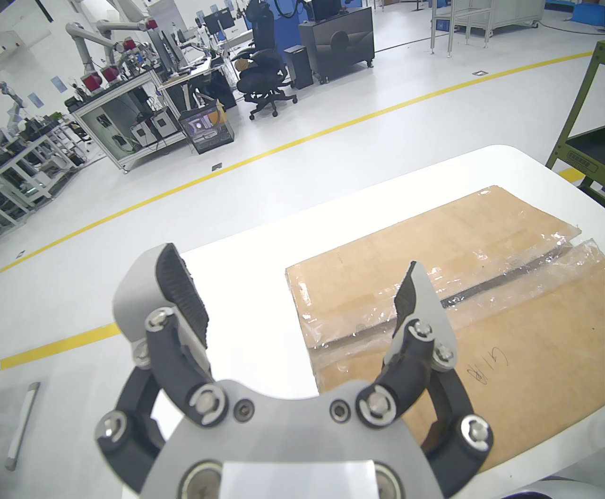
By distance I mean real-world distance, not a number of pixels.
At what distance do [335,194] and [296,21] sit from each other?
3379 mm

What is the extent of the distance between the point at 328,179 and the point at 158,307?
1.733 meters

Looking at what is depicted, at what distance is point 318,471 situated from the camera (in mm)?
52

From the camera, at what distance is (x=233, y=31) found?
4159 millimetres

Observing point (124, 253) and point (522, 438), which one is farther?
point (124, 253)

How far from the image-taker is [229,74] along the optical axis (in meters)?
3.810

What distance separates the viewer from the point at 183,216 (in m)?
1.883

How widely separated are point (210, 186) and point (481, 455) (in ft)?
7.501

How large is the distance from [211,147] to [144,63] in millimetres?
1331

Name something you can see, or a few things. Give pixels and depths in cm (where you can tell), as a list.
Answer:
- clear tape (510, 264)
- cardboard box (472, 292): 21.3 cm
- grey bar (20, 425)

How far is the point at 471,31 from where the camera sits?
296.2 centimetres

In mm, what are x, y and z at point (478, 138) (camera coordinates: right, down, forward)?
(1346, -819, 1564)

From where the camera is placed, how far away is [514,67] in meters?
2.090

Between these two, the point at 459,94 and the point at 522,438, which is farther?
the point at 459,94

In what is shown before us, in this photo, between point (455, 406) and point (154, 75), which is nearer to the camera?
point (455, 406)

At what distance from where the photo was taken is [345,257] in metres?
0.288

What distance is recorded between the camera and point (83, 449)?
0.926 m

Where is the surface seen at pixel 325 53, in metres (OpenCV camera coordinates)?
(0.401, -2.528, 2.778)
